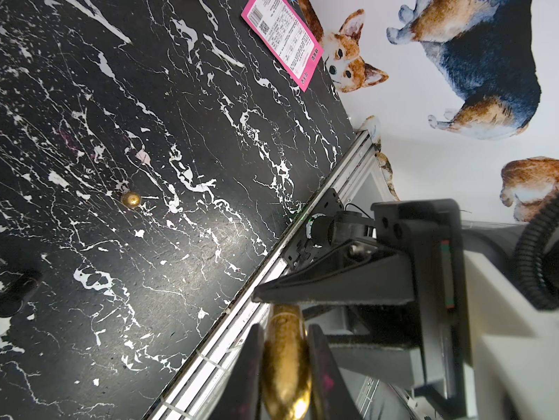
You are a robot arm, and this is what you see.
Input: Which is further into the scene, pixel 342,182 or pixel 86,79?
Output: Of the two, pixel 342,182 and pixel 86,79, the farther is pixel 342,182.
Input: Which is further into the scene, pixel 255,152 or pixel 145,120?
Output: Of the two, pixel 255,152 and pixel 145,120, the farther is pixel 255,152.
Input: Which is further into the scene, pixel 19,73 or pixel 162,283?
Output: Of the two, pixel 19,73 and pixel 162,283, the farther is pixel 162,283.
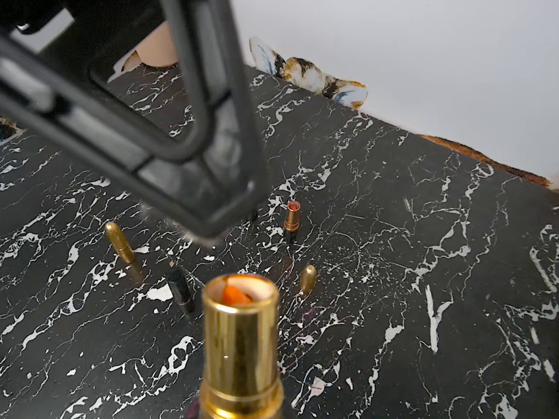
Input: Which is further into the scene, pixel 93,27 or pixel 152,304?
Output: Of the two, pixel 93,27 and pixel 152,304, the farther is pixel 152,304.
Input: Which is further into the scene, pixel 110,285 or pixel 517,183?
Output: Of the two, pixel 110,285 and pixel 517,183, the farther is pixel 517,183.
Input: Which is further into the scene, pixel 343,339 or pixel 257,50?
Output: Of the two, pixel 343,339 and pixel 257,50, the farther is pixel 257,50.
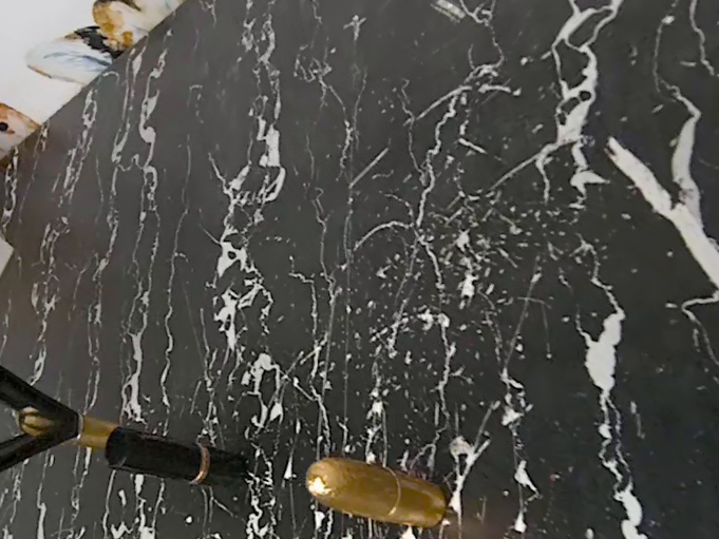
Input: Which is further into the scene, pixel 510,227 or pixel 100,374?
Output: Of the two, pixel 510,227 and pixel 100,374, the farther is pixel 100,374.
Input: Which is further into the scene, pixel 615,142 or pixel 57,120?
Output: Of the two, pixel 615,142 and pixel 57,120, the farther is pixel 57,120.
Input: Which is further into the scene, pixel 467,264 or pixel 27,509?
Output: Of the two, pixel 467,264 and pixel 27,509, the farther is pixel 27,509.
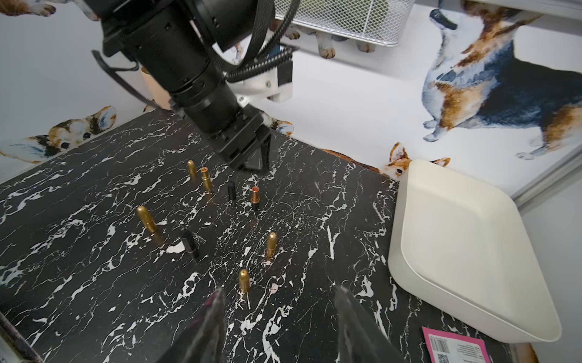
Input: Which is further into the scene, pixel 46,111 or pixel 261,285?
Output: Of the two, pixel 46,111 and pixel 261,285, the farther is pixel 46,111.
Input: Which is further into the scene, pixel 425,157 or pixel 270,80?
Output: Of the two, pixel 425,157 and pixel 270,80, the farther is pixel 425,157.
Input: Which is further into the scene, pixel 187,54 or pixel 159,345?
Output: Of the two, pixel 187,54 and pixel 159,345, the farther is pixel 159,345.
